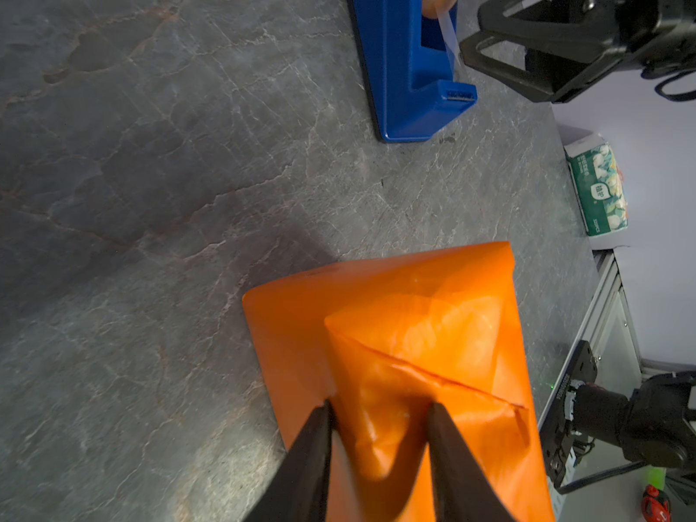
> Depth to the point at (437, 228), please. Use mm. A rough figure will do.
284 mm
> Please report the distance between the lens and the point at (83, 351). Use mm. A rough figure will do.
154 mm
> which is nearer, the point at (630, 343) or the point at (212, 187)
The point at (212, 187)
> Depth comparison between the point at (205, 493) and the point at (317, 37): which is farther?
The point at (317, 37)
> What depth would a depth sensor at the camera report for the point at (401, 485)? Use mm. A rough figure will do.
79 mm
